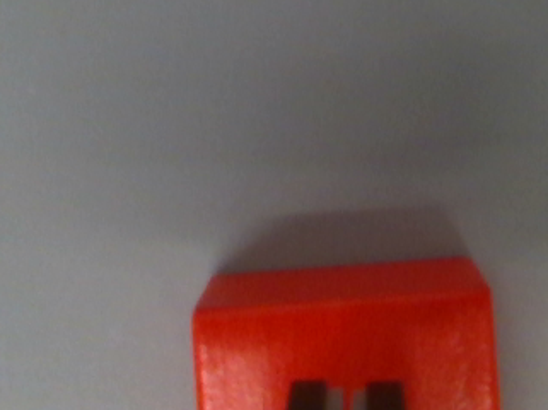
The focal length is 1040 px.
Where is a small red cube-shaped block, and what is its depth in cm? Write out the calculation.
Pixel: (408, 323)
Edge pixels: (197, 375), (494, 358)
Apparent span = sqrt((494 - 197)**2 + (375 - 358)**2) = 297 px
Physical span ~ 4.3 cm
Depth = focal length * physical span / apparent span = 1040 * 4.3 / 297 = 15.1 cm
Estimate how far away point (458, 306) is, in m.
0.153
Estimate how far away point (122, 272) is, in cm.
17.1
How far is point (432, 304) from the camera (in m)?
0.152
